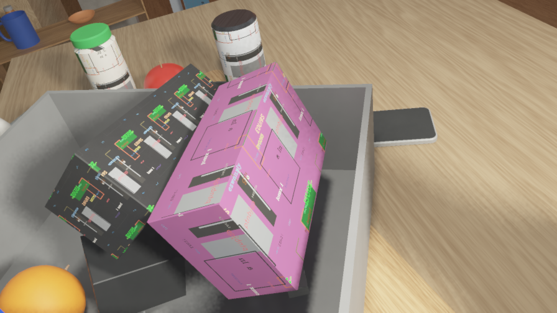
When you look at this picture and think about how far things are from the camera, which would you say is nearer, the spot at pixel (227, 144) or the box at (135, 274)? spot at pixel (227, 144)
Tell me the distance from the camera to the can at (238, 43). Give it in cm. 63.2
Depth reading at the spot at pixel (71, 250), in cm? 51.5
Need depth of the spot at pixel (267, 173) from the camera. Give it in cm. 34.2
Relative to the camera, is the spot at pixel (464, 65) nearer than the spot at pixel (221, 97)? No
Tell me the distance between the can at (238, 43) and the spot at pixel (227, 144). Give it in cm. 33.1
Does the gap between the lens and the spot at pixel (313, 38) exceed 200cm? No
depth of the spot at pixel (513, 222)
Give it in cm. 45.3
